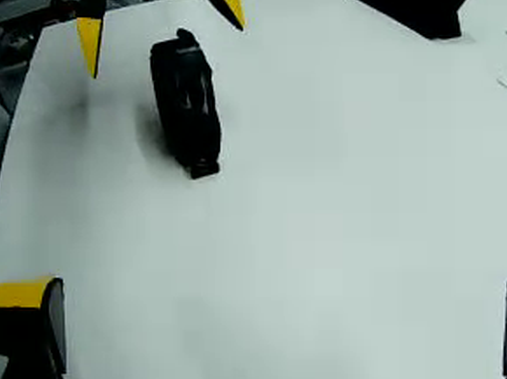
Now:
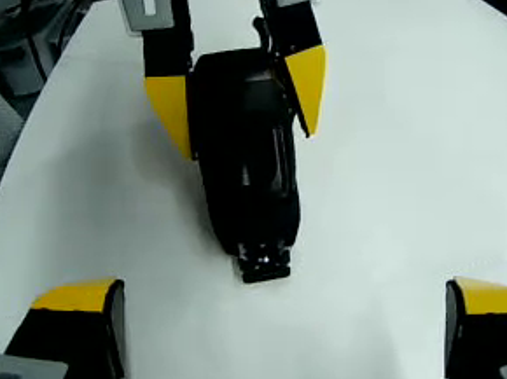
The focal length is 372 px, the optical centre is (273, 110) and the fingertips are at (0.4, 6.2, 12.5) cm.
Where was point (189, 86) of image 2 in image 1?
[151, 65]
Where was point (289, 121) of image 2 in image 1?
[209, 73]
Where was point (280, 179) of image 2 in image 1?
[207, 107]
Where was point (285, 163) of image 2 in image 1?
[209, 99]
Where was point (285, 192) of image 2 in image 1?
[211, 115]
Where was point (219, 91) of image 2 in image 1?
[167, 60]
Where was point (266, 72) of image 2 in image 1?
[193, 47]
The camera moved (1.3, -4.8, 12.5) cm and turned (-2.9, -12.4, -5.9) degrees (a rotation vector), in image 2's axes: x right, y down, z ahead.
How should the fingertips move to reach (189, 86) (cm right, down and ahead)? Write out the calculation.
Match in image 1: (151, 65)
Lens distortion: too large to triangulate
Depth ≈ 17.1 cm
Right of the camera = (x − centre x) × depth / focal length = (189 − 273) × 17.1 / 372 = -3.9 cm
Down from the camera = (y − centre y) × depth / focal length = (86 − 110) × 17.1 / 372 = -1.1 cm
From the fingertips = (right, down, depth) − fingertips = (-3.9, -1.1, 17.1) − (0.4, 6.2, 12.5) = (-4.3, -7.3, 4.6) cm
Between the fingers? no
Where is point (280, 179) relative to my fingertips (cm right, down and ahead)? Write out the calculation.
Match in image 1: (207, 107)
Lens distortion: small
Corrected for the turn = (207, 107) rotated by (2.9, 12.4, 5.9) degrees = (290, 86)
Parallax in y = 86 − 179 = -93 px
Pixels from centre = 86 − 110 = -24 px
Depth = (focal length × move down − pixels from centre × move ahead) / parallax = (372 × (-4.8) − (-24) × 12.5) / (-93) = (-1785.6 − (-300)) / (-93) = -1485.6 / (-93) = 16.0 cm
Right of the camera = (x − centre x) × depth / focal length = (280 − 273) × 16.0 / 372 = 0.3 cm
Down from the camera = (y − centre y) × depth / focal length = (179 − 110) × 16.0 / 372 = 3.0 cm
From the fingertips = (right, down, depth) − fingertips = (0.3, 3.0, 16.0) − (0.4, 6.2, 12.5) = (-0.1, -3.2, 3.5) cm
Between the fingers? no
